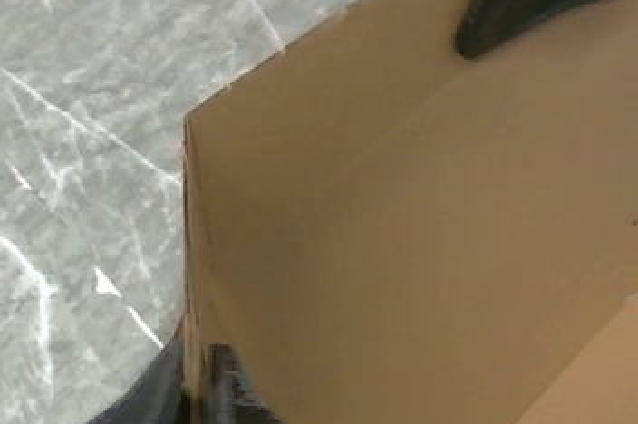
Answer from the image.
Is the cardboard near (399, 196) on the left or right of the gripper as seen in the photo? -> right
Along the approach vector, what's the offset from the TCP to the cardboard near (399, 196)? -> 6.6 cm
